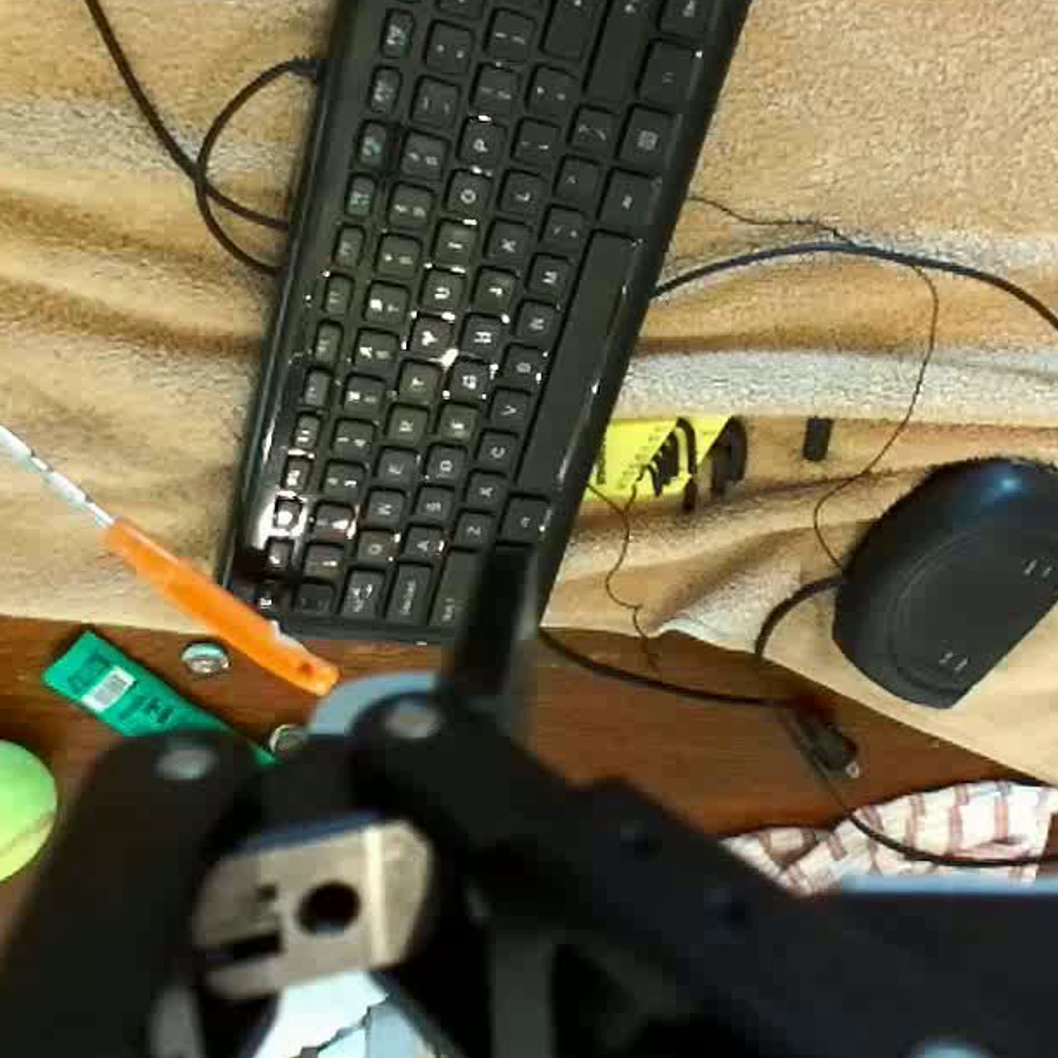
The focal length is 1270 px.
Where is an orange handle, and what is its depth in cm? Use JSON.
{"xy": [185, 586], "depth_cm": 47.9}
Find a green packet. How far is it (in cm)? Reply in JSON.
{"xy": [94, 678], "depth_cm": 56.8}
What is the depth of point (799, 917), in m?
0.084
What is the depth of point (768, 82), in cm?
48.4
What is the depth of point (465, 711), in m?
0.117
